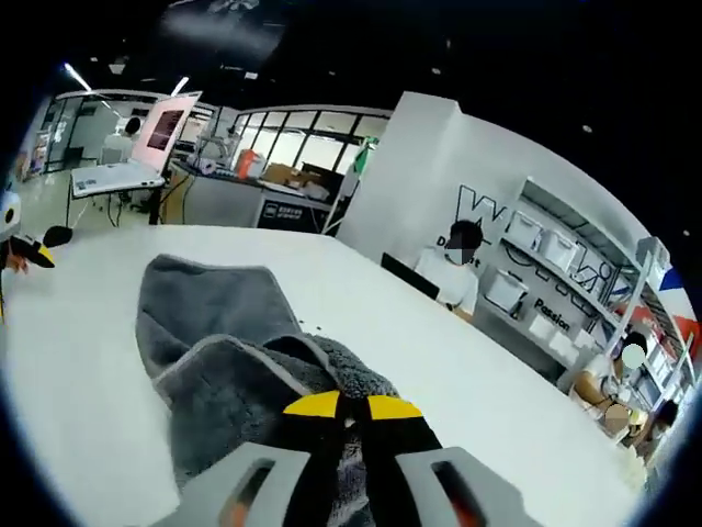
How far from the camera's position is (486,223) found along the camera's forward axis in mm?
2036

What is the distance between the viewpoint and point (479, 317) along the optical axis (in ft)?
6.521

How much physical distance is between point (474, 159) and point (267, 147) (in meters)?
4.380

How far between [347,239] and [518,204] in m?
1.966

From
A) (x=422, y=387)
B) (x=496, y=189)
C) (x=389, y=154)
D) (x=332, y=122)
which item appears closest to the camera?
(x=422, y=387)

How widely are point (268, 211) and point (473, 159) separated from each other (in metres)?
2.217

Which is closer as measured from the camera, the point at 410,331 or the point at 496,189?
the point at 410,331

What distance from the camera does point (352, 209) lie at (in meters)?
2.623

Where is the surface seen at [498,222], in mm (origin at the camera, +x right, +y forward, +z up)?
(1422, 1883, 582)

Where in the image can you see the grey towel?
[236, 362]

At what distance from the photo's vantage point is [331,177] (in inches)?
115.90

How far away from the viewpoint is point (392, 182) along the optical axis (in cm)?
235.7

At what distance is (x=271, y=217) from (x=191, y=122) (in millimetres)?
4727

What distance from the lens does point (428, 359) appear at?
449mm

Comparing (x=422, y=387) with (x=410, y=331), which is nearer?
(x=422, y=387)

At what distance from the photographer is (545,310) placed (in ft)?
5.594

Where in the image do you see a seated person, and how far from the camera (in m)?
(455, 275), 1.381 m

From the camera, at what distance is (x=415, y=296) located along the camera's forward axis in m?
0.785

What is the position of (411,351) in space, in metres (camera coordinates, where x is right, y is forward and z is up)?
(0.122, 0.454, -0.145)
